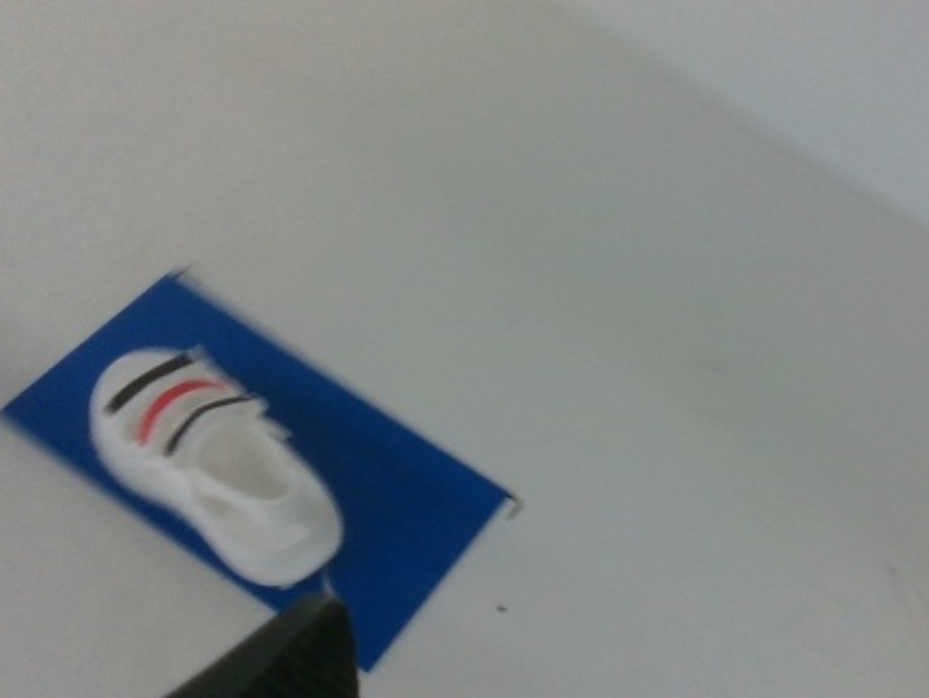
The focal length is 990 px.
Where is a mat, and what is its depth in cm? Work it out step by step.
Position in the image: (397, 496)
Edges: (192, 551), (314, 368)
Size in the image = √((314 - 192)² + (551 - 368)²) = 220 px
Actual size ≈ 10.2 cm
Distance from the camera = focal length · actual size / size in the image = 990 · 10.2 / 220 = 45.9 cm
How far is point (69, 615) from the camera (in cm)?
40.0
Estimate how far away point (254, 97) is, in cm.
57.0
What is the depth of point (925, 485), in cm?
49.3
